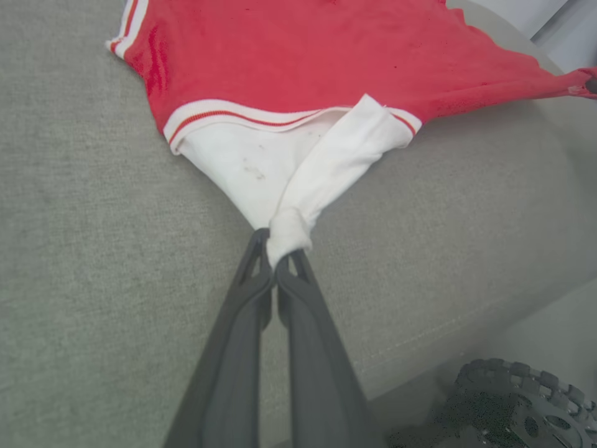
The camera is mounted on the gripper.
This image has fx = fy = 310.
the spot at pixel (8, 304) depth estimate:
122 millimetres
farther from camera (the spot at pixel (459, 50) vs the spot at pixel (163, 98)):
the spot at pixel (459, 50)
the spot at pixel (564, 83) depth (from camera):
312 millimetres
